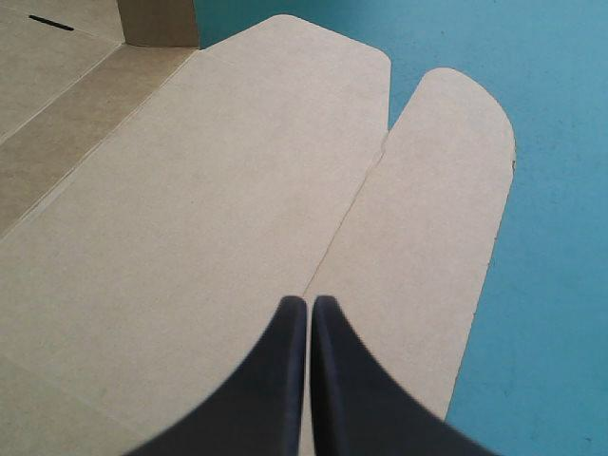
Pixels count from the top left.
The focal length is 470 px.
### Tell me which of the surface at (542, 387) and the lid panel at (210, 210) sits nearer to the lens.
the surface at (542, 387)

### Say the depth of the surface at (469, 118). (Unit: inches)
Depth: 15.6 in.

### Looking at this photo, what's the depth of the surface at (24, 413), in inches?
Roughly 9.8 in from the viewpoint.

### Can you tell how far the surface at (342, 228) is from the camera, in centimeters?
Estimated at 32.7 cm.

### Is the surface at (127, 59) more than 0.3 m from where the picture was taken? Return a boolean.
True

